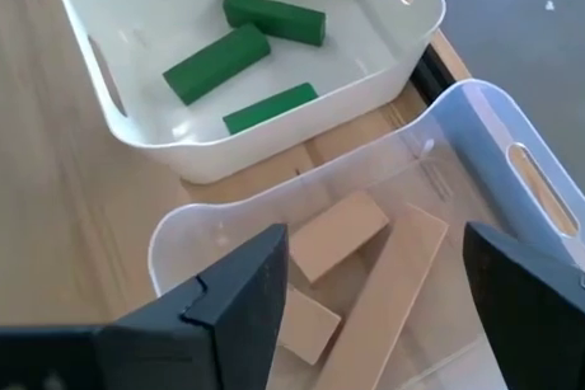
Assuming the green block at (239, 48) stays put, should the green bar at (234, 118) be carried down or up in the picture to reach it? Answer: up
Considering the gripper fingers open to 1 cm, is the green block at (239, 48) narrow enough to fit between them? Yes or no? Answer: no
